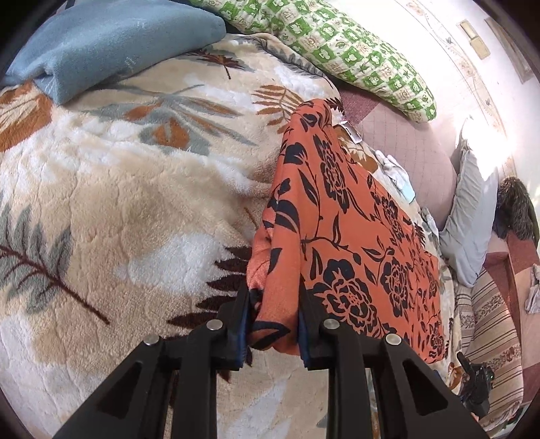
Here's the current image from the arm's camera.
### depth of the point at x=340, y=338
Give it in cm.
about 6.7 centimeters

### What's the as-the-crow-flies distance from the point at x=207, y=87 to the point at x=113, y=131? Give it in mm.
about 135 millimeters

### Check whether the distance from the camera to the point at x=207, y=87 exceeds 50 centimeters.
nope

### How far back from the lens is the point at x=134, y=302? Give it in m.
about 0.088 meters

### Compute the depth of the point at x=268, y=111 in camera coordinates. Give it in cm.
about 23.5 centimeters

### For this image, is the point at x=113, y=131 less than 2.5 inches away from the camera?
nope

